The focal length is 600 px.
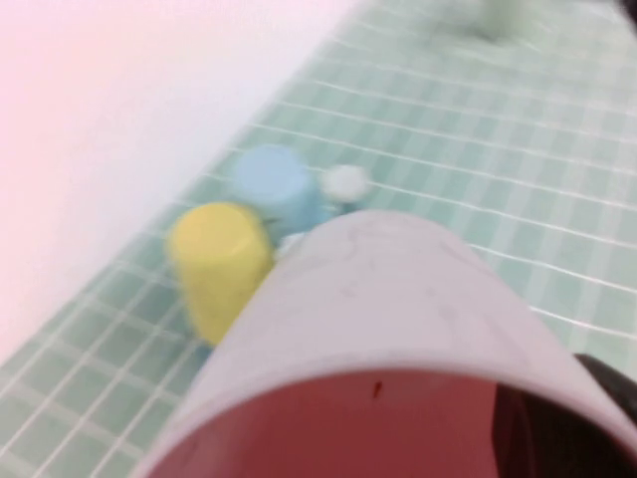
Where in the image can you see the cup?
(378, 319)

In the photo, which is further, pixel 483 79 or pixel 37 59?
pixel 483 79

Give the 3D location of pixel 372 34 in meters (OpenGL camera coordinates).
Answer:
(0.068, 0.275, -0.788)

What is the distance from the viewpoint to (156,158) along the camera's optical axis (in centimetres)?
53.2

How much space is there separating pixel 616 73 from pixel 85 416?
64.6 cm

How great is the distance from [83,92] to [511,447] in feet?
1.369

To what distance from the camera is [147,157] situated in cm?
52.2

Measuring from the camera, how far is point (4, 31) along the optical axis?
37.6 centimetres

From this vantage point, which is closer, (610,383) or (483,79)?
(610,383)

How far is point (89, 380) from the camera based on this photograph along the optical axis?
47.0 cm

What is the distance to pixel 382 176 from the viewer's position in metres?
0.591

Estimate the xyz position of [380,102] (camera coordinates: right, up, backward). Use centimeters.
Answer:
(6.7, 16.2, -67.8)

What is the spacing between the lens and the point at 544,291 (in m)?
0.491

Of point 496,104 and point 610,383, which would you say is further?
point 496,104

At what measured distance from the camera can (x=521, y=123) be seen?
0.635 meters

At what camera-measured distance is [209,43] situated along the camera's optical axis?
527 millimetres

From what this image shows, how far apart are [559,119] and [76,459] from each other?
0.547 meters

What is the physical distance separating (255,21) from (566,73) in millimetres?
364
